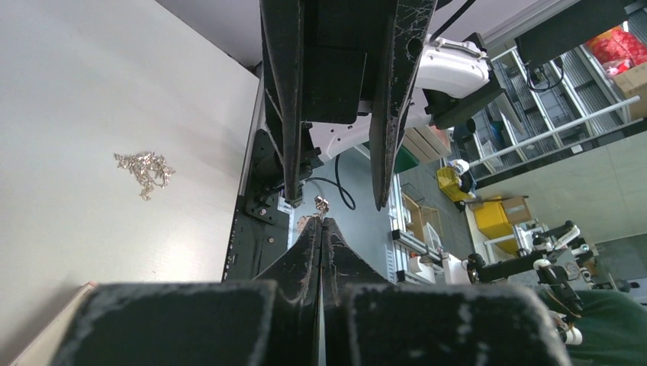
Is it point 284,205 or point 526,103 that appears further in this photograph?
point 526,103

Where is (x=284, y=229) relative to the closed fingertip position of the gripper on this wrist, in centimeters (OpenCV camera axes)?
(-7.6, 7.0, 48.4)

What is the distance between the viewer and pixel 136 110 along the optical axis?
0.499 metres

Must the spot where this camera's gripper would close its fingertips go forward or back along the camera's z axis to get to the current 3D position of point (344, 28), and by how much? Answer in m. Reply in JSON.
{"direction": "forward", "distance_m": 0.032}

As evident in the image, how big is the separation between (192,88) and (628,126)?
4.436 m

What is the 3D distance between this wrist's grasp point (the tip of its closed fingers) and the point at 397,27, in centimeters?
10.3

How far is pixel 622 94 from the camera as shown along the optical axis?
10.882ft

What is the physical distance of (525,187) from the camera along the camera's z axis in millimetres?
4055

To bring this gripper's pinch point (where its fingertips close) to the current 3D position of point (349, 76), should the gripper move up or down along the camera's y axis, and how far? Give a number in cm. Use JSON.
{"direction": "up", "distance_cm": 8.3}

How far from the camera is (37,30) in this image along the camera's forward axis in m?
0.436

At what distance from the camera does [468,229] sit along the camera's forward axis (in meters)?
4.085

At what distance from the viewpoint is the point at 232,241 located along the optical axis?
0.541 meters

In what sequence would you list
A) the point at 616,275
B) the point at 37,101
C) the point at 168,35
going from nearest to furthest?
1. the point at 37,101
2. the point at 168,35
3. the point at 616,275

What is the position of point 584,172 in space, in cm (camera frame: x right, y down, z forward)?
(298.1, -13.4, 372.8)

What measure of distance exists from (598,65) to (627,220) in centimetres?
184.3

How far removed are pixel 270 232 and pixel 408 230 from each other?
60.9 centimetres

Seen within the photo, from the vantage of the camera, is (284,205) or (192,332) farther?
(284,205)

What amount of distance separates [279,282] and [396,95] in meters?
0.119

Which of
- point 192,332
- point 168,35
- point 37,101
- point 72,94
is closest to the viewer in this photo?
point 192,332

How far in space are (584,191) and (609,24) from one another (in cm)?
393.5

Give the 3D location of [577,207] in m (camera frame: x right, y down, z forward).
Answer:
(3.078, 0.277, 3.954)

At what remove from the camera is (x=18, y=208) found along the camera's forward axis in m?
0.355

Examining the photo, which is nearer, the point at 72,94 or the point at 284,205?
the point at 72,94

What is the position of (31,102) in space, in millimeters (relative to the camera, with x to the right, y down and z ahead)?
(-362, -101, 400)

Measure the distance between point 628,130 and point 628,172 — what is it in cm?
49.6

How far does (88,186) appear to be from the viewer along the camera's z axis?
1.355ft

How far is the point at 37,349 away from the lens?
319mm
